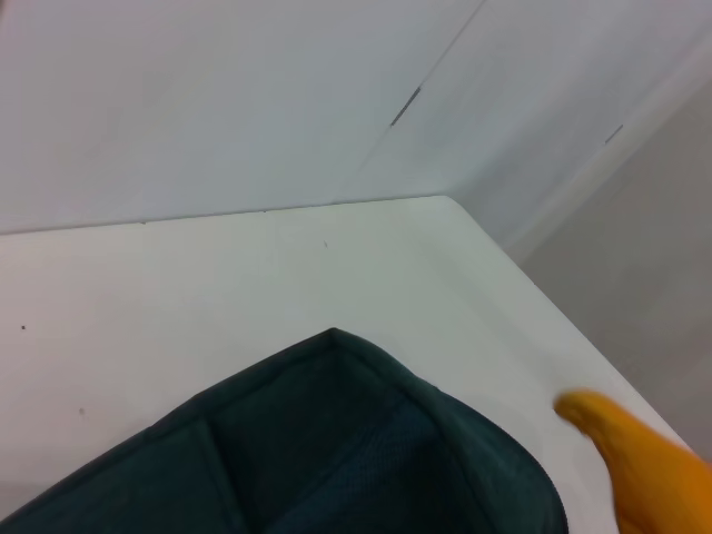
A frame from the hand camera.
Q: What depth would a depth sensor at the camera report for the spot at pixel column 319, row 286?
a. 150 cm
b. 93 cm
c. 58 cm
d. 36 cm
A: c
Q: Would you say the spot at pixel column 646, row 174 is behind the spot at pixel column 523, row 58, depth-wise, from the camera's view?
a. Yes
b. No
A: a
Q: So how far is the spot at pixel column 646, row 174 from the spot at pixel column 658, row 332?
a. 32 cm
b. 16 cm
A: a
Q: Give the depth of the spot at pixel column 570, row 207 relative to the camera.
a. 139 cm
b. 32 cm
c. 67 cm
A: a
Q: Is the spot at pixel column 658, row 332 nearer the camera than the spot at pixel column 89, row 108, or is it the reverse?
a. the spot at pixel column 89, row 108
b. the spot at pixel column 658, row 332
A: a
